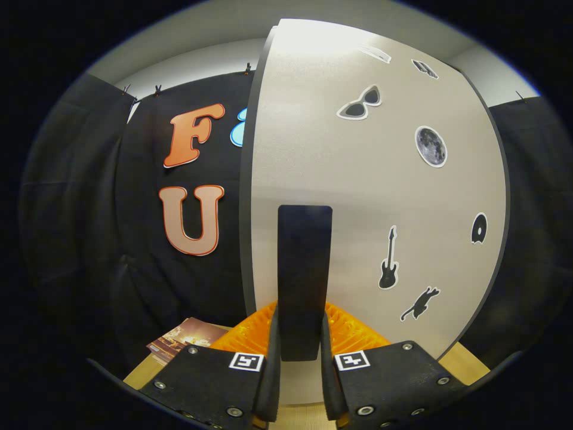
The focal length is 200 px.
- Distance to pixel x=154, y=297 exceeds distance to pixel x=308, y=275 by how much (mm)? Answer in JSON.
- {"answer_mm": 648}
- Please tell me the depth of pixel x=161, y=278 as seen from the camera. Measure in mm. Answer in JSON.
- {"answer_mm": 789}
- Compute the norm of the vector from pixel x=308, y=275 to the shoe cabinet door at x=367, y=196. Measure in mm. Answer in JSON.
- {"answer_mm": 81}
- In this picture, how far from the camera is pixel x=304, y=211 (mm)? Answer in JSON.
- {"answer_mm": 110}
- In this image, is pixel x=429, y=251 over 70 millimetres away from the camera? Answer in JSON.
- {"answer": true}
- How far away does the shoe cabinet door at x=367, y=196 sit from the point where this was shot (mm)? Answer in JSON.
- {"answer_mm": 140}
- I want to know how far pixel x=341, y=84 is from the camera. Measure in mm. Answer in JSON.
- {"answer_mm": 132}
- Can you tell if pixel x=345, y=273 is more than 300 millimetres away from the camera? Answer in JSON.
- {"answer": false}
